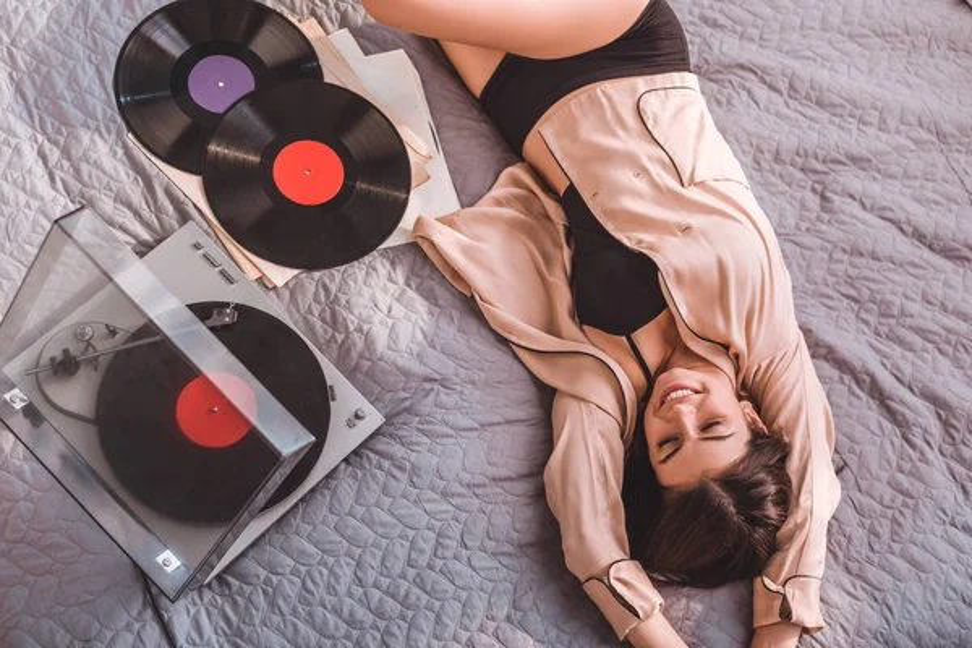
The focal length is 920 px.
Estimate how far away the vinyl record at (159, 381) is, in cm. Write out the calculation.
Edges: (107, 462), (322, 375)
True size ≈ 23.3 cm
Apparent size = √((322 − 107)² + (462 − 375)²) = 232 px
Depth = focal length × true size / apparent size = 920 × 23.3 / 232 = 92.4 cm
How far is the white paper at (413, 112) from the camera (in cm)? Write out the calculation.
Edges: (344, 28), (399, 245)
True size ≈ 33.5 cm
Apparent size = √((399 − 344)² + (245 − 28)²) = 224 px
Depth = focal length × true size / apparent size = 920 × 33.5 / 224 = 137.6 cm
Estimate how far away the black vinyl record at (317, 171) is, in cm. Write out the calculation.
Edges: (202, 175), (411, 175)
True size ≈ 28.4 cm
Apparent size = 411 − 202 = 209 px
Depth = focal length × true size / apparent size = 920 × 28.4 / 209 = 125.0 cm
